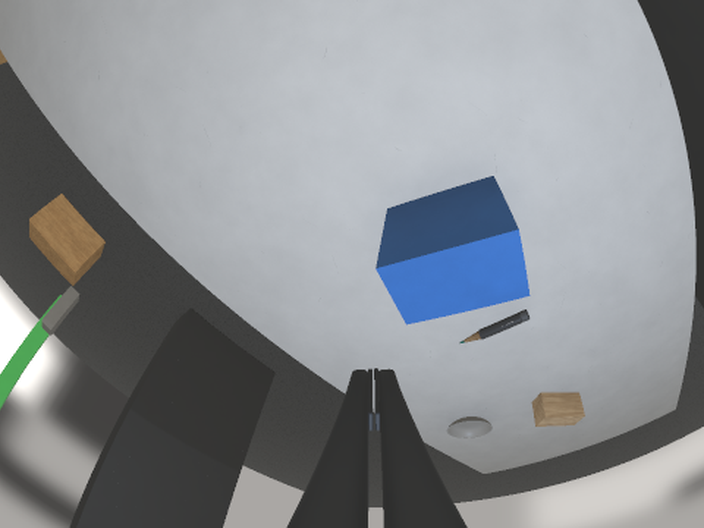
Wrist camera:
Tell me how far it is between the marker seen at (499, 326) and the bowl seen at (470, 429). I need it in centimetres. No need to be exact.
32 cm
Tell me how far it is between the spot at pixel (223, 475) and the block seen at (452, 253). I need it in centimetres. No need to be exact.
165 cm
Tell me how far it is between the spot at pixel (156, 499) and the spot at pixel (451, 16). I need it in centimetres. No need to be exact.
172 cm
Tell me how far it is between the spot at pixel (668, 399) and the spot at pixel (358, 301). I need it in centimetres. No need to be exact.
74 cm
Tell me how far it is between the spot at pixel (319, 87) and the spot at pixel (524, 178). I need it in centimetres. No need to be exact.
19 cm
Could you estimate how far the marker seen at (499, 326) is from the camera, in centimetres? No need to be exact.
35 cm
